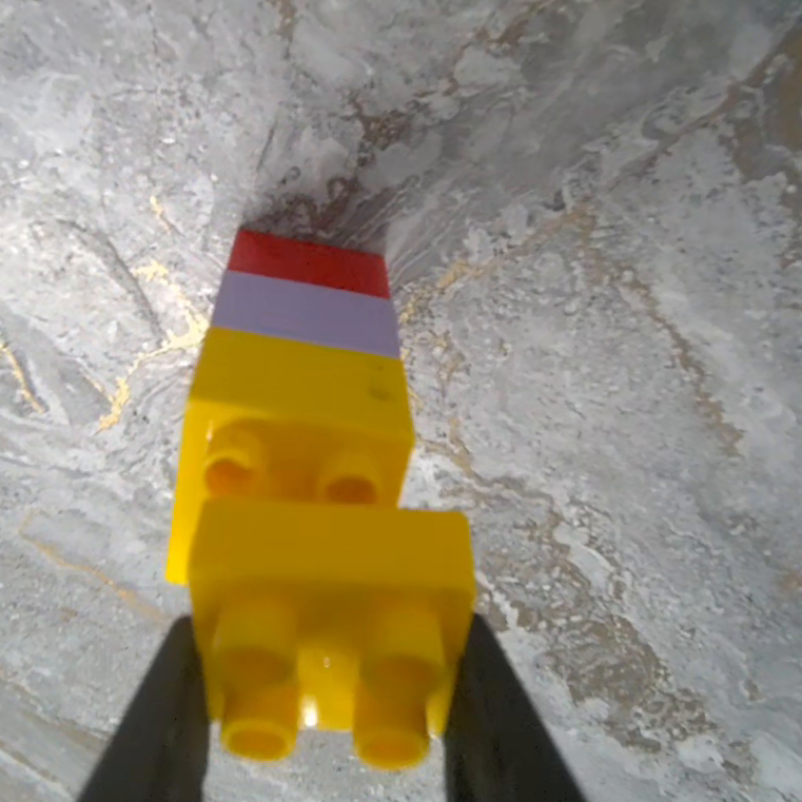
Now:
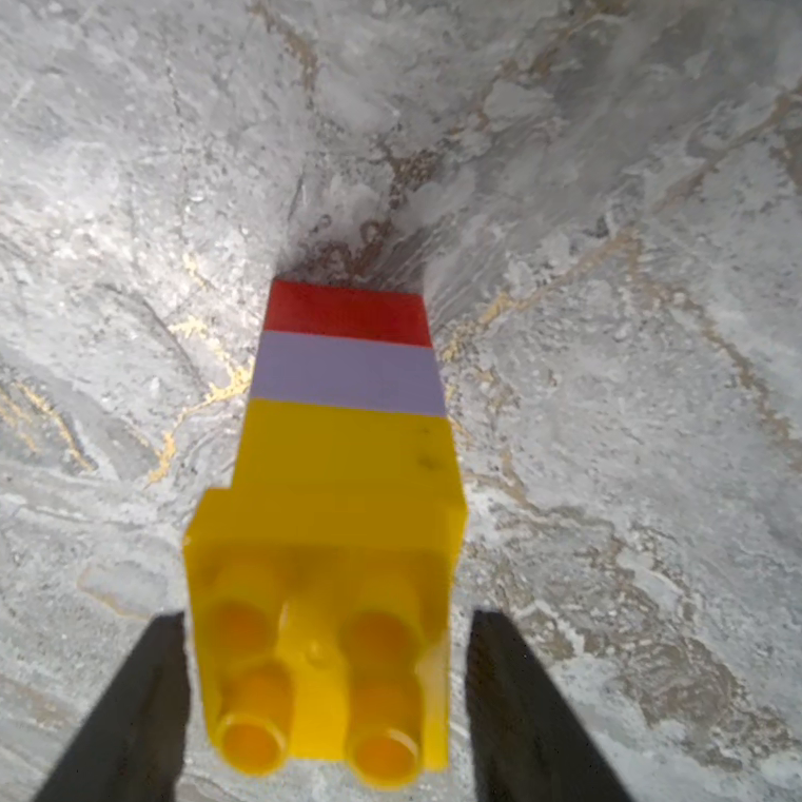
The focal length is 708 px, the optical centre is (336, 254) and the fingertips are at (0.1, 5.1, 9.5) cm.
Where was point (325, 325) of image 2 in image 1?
[290, 273]
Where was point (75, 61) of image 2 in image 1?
out of view
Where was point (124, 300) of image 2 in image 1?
[88, 239]
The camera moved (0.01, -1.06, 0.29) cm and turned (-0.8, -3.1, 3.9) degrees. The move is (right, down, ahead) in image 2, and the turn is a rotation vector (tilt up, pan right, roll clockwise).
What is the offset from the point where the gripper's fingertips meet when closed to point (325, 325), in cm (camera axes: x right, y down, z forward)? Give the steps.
Same point in image 1: (290, 273)
Lens distortion: small
With the camera's turn undone = (290, 273) rotated by (0.8, 3.1, -3.9) degrees = (329, 265)
Parallax in y = 265 - 325 = -60 px
Pixels from centre = 265 - 254 = 11 px
Depth = (focal length · move down - pixels from centre · move ahead) / parallax = (708 · (-1.06) - 11 · 0.29) / (-60) = (-750.48 - 3.19) / (-60) = -753.67 / (-60) = 12.6 cm
Right of the camera = (x - centre x) · depth / focal length = (325 - 336) · 12.6 / 708 = -0.2 cm
Down from the camera = (y - centre y) · depth / focal length = (325 - 254) · 12.6 / 708 = 1.3 cm
From the fingertips = (right, down, depth) - fingertips = (-0.2, 1.3, 12.6) - (0.1, 5.1, 9.5) = (-0.3, -3.8, 3.1) cm
Would closing now pinch that exact spot? no
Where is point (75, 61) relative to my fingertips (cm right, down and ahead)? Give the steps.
Same point in image 1: out of view, so can't triangulate
Depth by eye ≈ 12.8 cm
Right of the camera ≈ -4.7 cm
Down from the camera ≈ -3.2 cm
From the fingertips = (right, down, depth) - fingertips = (-4.7, -3.2, 12.8) - (0.1, 5.1, 9.5) = (-4.8, -8.3, 3.3) cm
Would closing now pinch that exact spot? no
